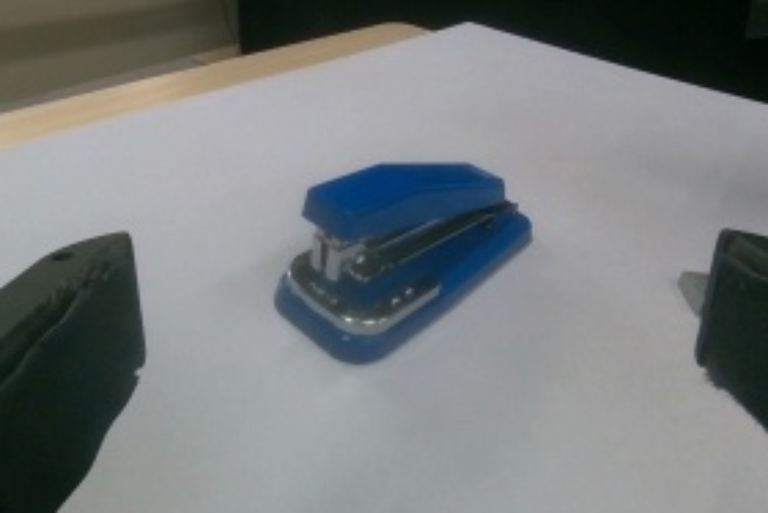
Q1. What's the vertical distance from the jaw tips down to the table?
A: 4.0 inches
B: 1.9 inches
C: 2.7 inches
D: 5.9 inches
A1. A: 4.0 inches

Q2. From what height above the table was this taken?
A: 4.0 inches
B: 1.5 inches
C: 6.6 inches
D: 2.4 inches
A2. C: 6.6 inches

